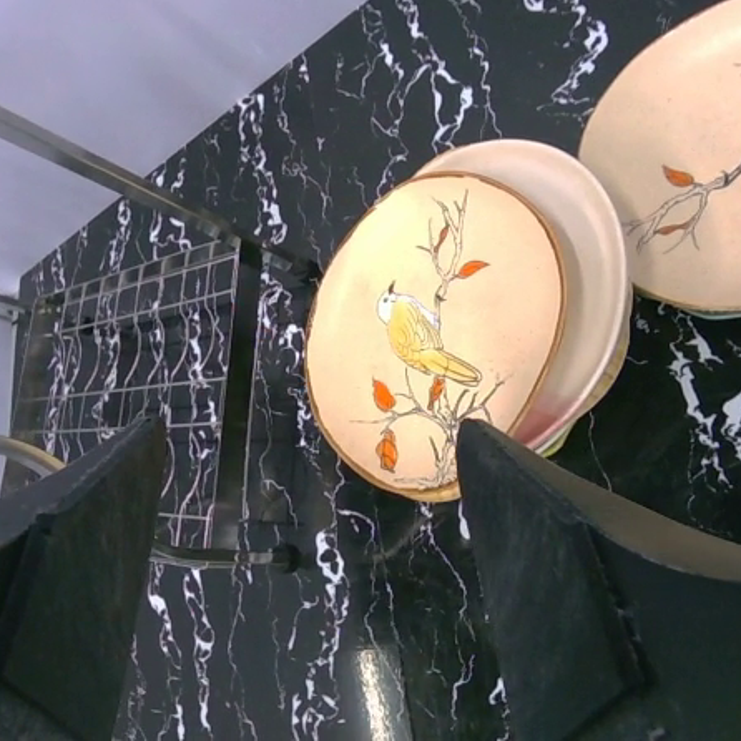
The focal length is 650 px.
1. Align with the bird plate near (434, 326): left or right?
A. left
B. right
B
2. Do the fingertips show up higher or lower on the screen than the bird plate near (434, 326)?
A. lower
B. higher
A
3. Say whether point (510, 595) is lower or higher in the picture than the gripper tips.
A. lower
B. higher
A
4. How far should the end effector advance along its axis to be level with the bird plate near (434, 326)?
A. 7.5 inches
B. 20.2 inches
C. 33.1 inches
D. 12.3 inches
A
